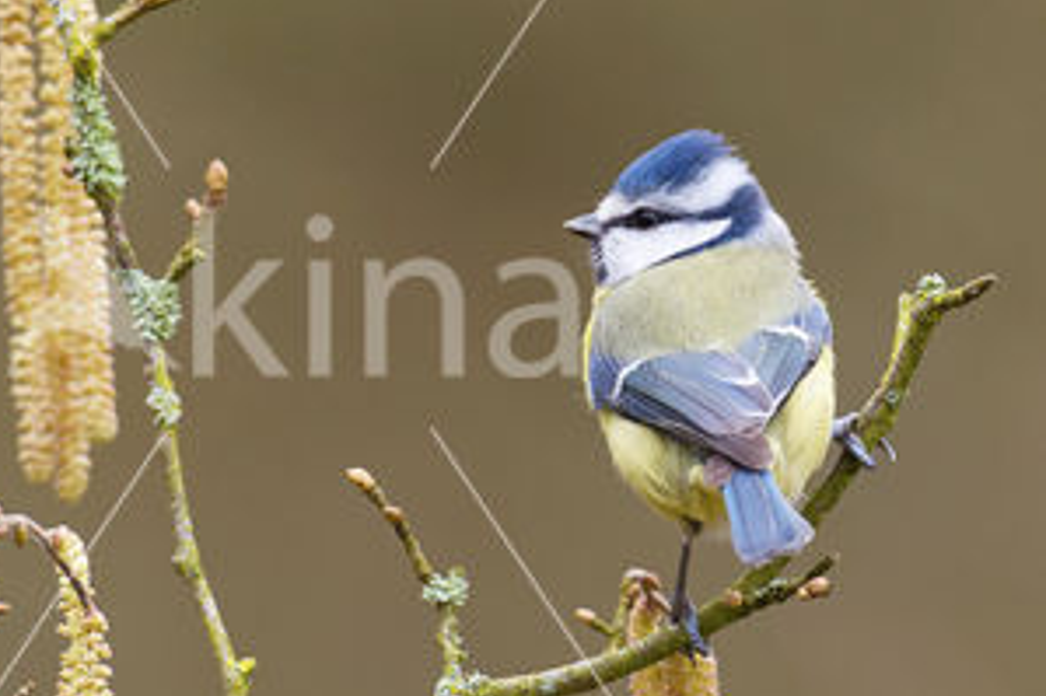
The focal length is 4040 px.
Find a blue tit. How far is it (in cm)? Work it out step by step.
Pixel: (708, 351)
Opposite edges: (673, 134), (701, 645)
Size in pixels = sqrt((701 - 673)^2 + (645 - 134)^2) = 512 px
True size: about 10.0 cm
Distance = focal length * true size / size in pixels = 4040 * 10.0 / 512 = 78.9 cm
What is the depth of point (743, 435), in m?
0.748
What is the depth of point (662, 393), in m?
0.773
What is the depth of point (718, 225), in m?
0.836
